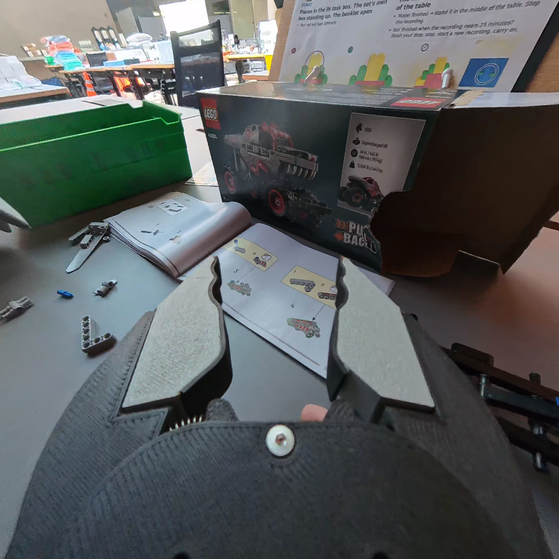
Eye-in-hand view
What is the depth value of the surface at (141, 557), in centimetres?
3.6 cm
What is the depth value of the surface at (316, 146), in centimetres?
21.3 cm
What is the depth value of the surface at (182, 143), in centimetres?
40.4 cm
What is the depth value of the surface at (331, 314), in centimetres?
21.3 cm
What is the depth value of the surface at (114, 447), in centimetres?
5.2 cm
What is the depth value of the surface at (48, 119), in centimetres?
42.7 cm
